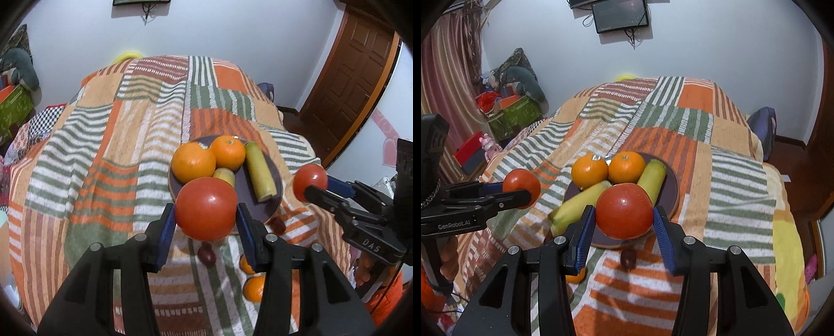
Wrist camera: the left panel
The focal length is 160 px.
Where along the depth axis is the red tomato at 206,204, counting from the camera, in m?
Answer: Approximately 0.099 m.
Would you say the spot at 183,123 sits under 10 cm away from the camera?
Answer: no
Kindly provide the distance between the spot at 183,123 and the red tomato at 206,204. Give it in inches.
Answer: They're about 10.7 in apart.
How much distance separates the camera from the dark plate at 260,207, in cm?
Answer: Maybe 23.5 cm.
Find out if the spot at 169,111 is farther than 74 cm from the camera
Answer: no
